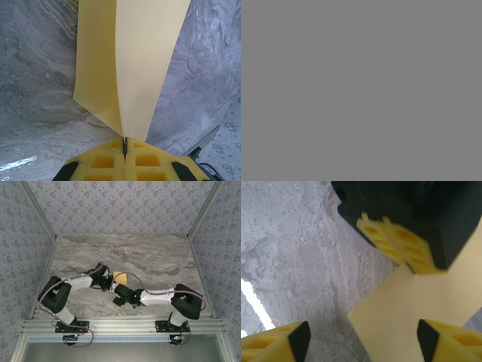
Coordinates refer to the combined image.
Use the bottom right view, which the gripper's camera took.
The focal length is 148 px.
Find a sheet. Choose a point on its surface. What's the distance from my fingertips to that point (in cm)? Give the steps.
Where the fingertips would meet: at (363, 327), depth ≈ 9.3 cm
Sheet: at (410, 309), depth ≈ 13.6 cm
Forward = object depth - fingertip depth = 13.6 - 9.3 = 4.3 cm
Right of the fingertips ≈ 4.4 cm
Down from the fingertips ≈ -0.1 cm
Straight-line distance = √(forward² + right² + down²) = √(4.3² + 4.4² + (-0.1)²) = 6.2 cm
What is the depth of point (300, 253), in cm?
13.1
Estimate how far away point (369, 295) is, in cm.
13.2
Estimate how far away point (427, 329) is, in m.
0.081
